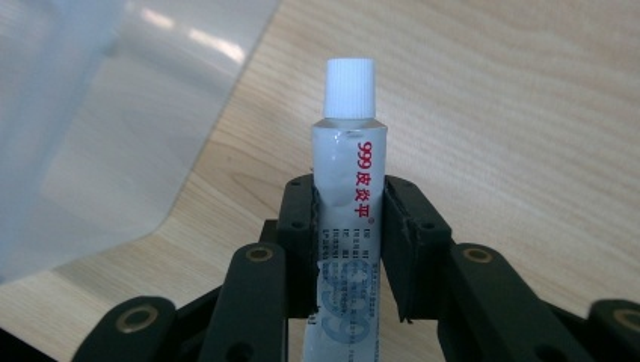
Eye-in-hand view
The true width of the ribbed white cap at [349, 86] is 1.4 centimetres.
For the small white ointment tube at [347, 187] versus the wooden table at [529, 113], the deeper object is the wooden table.
